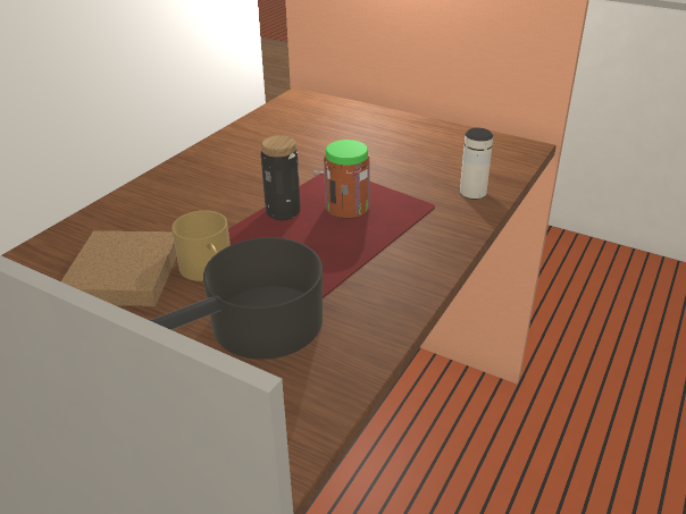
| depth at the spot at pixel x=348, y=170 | 1.19 m |
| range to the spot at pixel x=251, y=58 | 1.80 m |
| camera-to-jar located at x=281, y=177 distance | 1.20 m |
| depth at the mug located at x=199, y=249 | 1.07 m |
